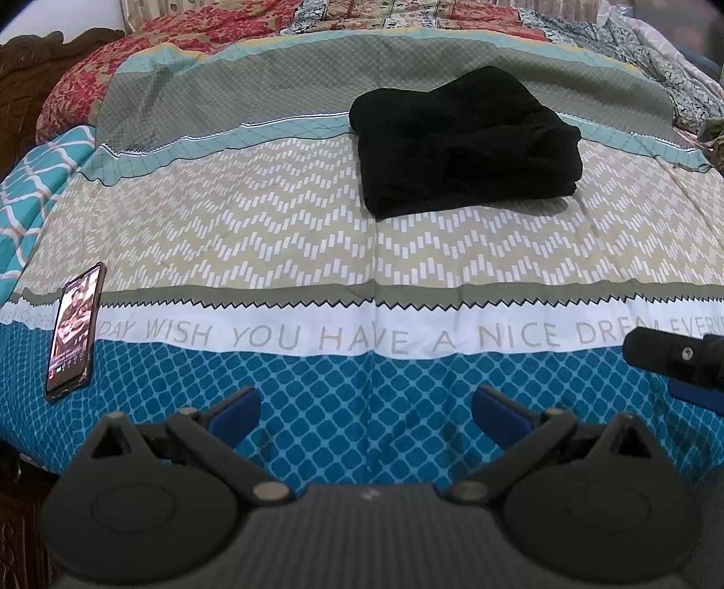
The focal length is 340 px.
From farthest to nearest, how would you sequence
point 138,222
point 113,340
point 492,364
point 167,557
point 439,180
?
point 138,222 → point 439,180 → point 113,340 → point 492,364 → point 167,557

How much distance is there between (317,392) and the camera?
0.202m

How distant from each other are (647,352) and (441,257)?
19.1 centimetres

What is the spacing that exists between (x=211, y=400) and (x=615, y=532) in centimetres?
21.9

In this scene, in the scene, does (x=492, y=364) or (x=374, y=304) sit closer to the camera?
(x=492, y=364)

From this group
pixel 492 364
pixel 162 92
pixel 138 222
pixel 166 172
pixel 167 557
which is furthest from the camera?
pixel 162 92

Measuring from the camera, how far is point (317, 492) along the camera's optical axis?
0.060 meters

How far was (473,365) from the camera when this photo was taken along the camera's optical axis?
20.1 centimetres

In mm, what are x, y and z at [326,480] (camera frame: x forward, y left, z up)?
(170, 24, -92)

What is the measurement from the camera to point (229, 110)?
507 millimetres

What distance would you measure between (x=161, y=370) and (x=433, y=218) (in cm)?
26.1

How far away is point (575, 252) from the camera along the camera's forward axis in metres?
0.253

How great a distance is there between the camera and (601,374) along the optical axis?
0.185 meters

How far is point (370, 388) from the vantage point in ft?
0.660

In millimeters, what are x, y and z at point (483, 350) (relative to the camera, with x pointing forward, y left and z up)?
(210, -73, -24)

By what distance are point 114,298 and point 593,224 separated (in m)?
0.480

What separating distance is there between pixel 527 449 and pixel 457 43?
67.6 cm

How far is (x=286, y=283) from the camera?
25.9 centimetres

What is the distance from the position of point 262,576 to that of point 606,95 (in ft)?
2.653

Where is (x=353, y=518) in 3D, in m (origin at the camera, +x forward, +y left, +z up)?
(0.053, 0.003, -0.037)

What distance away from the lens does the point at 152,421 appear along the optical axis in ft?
0.632

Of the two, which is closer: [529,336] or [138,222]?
[529,336]

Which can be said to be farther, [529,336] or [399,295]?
[399,295]
